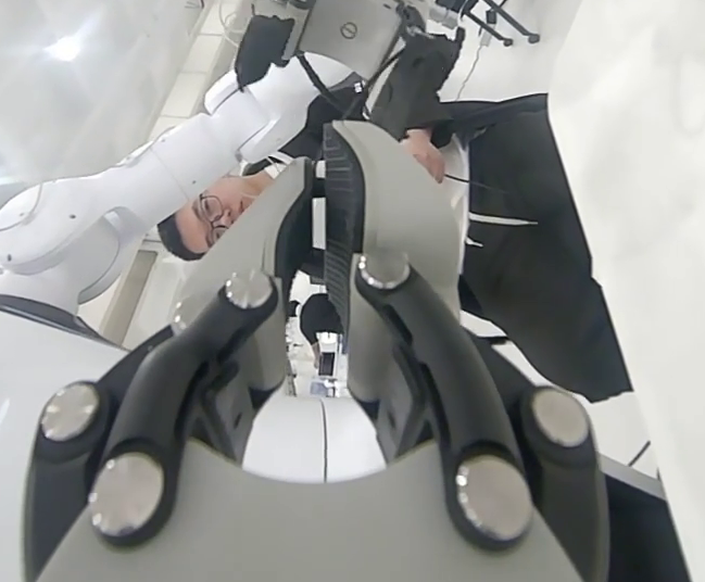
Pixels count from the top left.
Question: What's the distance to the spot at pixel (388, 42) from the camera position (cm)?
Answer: About 21.9 cm.

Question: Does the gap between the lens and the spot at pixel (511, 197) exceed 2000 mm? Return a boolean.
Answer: False

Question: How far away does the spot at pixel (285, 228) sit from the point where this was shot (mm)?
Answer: I'd estimate 101 mm.

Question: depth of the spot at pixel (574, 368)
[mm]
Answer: Close to 923 mm.

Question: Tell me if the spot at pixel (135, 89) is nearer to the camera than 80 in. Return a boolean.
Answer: False

